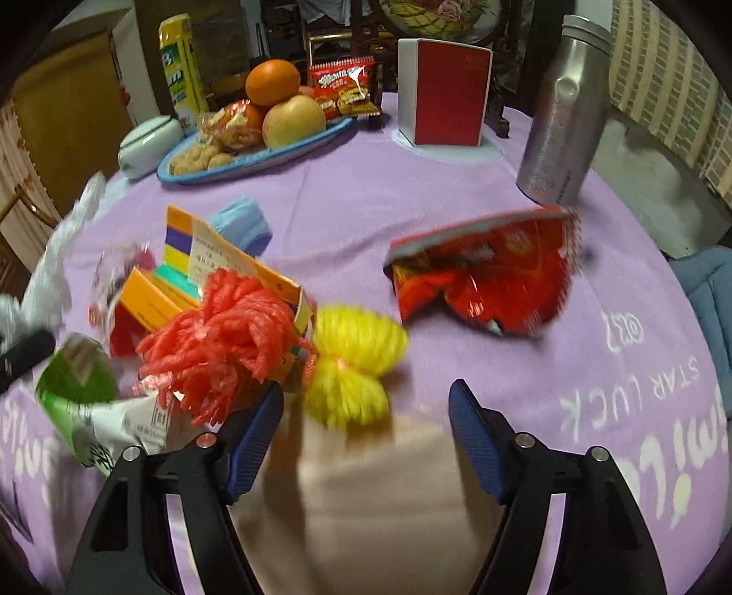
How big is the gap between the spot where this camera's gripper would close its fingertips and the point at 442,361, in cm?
4.3

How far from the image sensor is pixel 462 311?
0.482 feet

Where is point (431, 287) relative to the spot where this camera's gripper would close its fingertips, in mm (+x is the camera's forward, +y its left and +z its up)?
(12, -31, 49)

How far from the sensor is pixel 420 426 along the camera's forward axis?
126 mm

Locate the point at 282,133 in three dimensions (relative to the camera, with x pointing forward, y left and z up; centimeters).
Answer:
(26.4, 9.8, 20.5)

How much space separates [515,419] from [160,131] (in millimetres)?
595

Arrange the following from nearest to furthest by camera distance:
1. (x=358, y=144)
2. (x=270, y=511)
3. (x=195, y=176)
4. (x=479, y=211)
(x=270, y=511), (x=479, y=211), (x=195, y=176), (x=358, y=144)

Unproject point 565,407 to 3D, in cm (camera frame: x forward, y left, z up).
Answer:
(12.3, -11.1, -5.4)

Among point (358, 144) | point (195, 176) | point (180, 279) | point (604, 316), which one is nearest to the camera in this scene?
point (180, 279)

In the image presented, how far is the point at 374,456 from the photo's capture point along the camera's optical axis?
118 millimetres

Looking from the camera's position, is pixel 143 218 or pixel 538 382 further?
pixel 143 218

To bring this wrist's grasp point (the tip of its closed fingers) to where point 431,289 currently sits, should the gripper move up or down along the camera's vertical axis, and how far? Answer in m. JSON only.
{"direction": "up", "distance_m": 0.048}

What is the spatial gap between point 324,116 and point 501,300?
11.71 inches

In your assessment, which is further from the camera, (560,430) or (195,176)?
(195,176)

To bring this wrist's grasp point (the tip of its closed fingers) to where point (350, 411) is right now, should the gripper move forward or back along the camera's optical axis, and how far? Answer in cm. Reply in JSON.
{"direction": "back", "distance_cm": 2.8}

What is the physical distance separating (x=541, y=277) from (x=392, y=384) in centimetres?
9.2

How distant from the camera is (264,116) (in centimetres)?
27.8

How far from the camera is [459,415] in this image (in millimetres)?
104

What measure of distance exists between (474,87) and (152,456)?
0.41 m

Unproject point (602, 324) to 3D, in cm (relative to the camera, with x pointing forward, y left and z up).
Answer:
(15.1, -17.1, -0.9)

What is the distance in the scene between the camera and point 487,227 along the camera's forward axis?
11.6cm

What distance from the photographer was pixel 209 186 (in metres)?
0.27

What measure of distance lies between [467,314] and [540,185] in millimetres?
187

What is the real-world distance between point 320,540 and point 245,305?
0.352ft

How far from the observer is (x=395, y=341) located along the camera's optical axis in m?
0.11

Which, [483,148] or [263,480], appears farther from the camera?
[483,148]

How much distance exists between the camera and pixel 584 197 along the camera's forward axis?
245 millimetres
